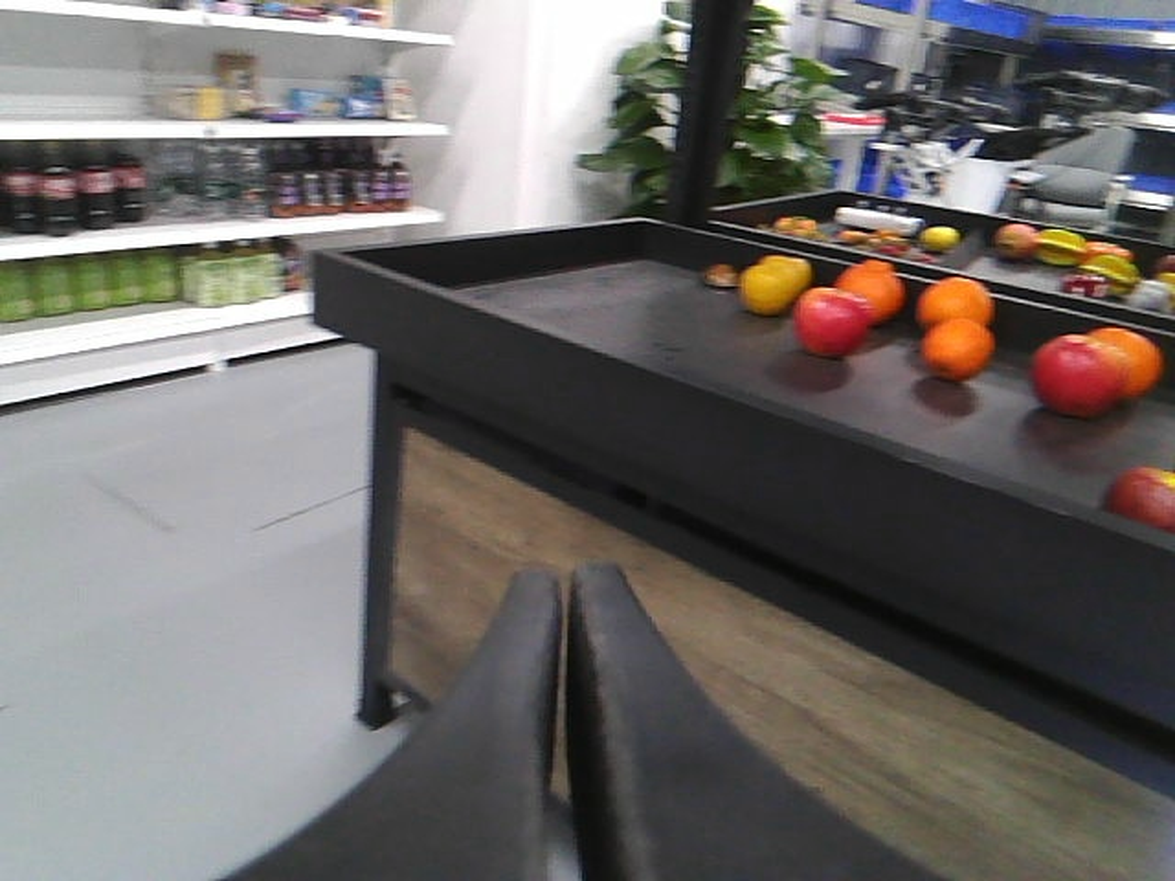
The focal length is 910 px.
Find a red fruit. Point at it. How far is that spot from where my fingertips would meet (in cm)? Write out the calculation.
Where the fingertips would meet: at (566, 629), depth ≈ 12.0 cm
Red fruit: at (1078, 371), depth ≈ 89.0 cm
Ahead = object depth - fingertip depth = 89.0 - 12.0 = 77.0 cm
Right of the fingertips ≈ 50.1 cm
Down from the fingertips ≈ -6.1 cm
Total distance = √(ahead² + right² + down²) = √(77.0² + 50.1² + (-6.1)²) = 92.1 cm
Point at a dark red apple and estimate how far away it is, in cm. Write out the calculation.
Pixel: (834, 316)
Edges: (794, 316), (867, 328)
Apparent size = √((867 - 794)² + (328 - 316)²) = 74 px
Physical size ≈ 9.1 cm
Depth = focal length × physical size / apparent size = 910 × 9.1 / 74 = 111.9 cm
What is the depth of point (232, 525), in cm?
194.2
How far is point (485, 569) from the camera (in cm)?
109.3
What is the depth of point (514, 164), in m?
3.199
